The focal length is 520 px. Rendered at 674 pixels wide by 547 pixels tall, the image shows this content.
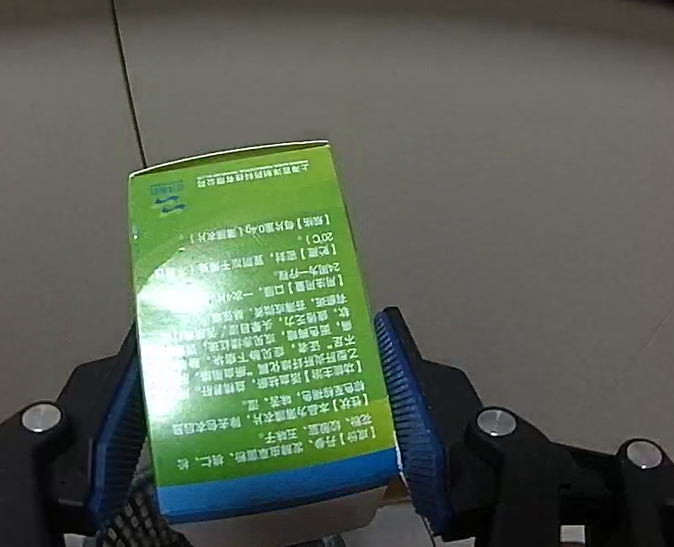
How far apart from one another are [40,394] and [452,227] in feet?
1.626

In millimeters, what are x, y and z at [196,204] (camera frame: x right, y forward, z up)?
(-28, 102, 14)

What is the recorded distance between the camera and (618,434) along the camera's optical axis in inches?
20.86

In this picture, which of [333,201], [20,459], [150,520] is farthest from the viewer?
[150,520]

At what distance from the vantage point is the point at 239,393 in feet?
0.298

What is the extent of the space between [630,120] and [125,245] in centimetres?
31.4

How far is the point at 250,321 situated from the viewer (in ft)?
0.315

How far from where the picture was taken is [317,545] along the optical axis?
0.536 metres

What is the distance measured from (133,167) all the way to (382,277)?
167 mm

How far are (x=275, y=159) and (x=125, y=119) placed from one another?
18.2 centimetres

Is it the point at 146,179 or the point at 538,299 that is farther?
the point at 538,299

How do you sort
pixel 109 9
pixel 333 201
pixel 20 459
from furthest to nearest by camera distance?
pixel 109 9 → pixel 333 201 → pixel 20 459

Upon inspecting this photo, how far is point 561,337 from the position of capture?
1.242 feet

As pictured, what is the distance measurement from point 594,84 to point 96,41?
0.812ft

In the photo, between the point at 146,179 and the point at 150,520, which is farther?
the point at 150,520

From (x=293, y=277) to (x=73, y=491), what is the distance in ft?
0.185

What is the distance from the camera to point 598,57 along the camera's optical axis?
211mm

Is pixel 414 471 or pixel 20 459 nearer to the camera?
pixel 20 459

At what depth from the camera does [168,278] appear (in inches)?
3.81

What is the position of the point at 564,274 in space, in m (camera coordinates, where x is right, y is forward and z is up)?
(0.152, 0.324, -0.005)

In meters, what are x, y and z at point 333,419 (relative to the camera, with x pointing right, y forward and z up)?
(0.000, 0.092, -0.027)

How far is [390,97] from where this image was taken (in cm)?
23.6

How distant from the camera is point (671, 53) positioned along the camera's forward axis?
20.4cm
